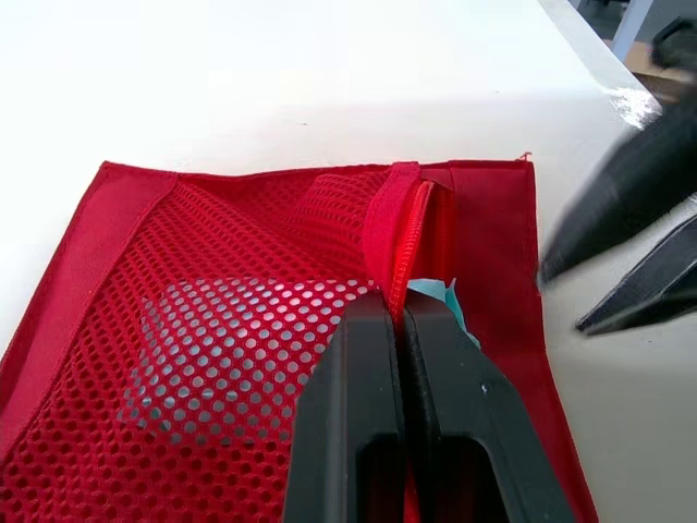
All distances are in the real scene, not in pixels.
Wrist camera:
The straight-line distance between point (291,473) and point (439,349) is three centimetres.
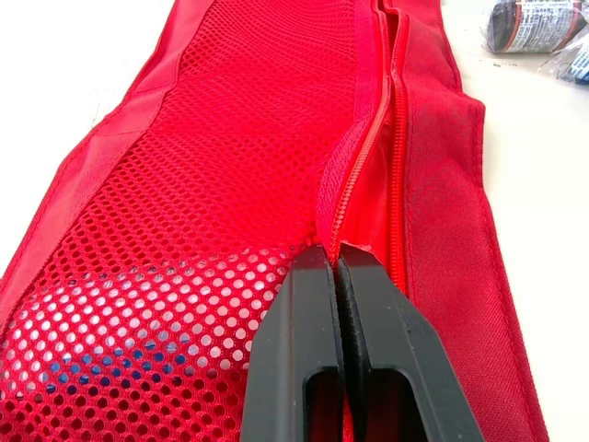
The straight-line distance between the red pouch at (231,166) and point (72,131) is eleven centimetres.
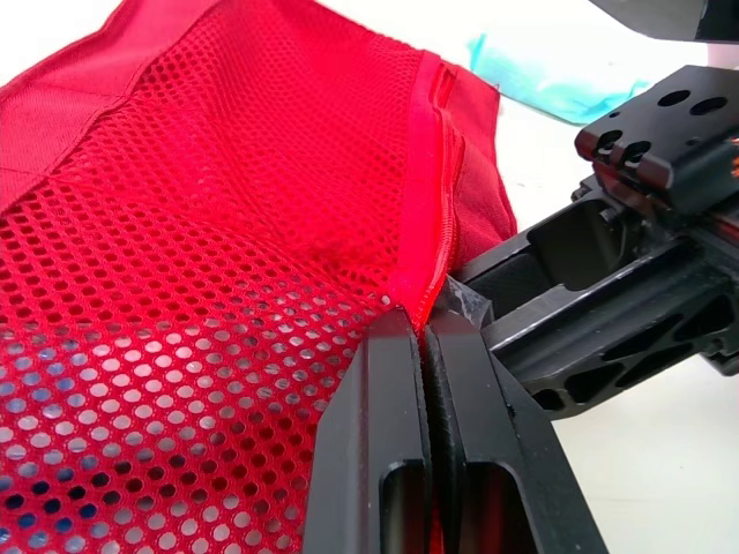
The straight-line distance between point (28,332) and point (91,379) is two centimetres.
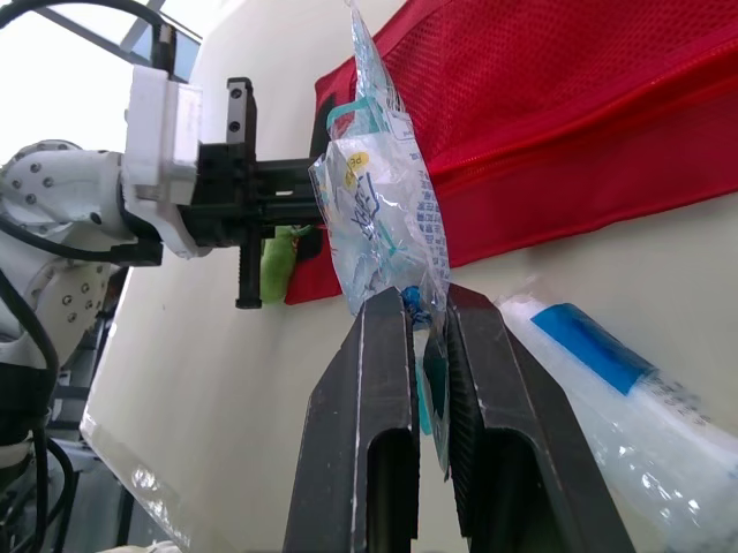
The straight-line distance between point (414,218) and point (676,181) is nine centimetres.
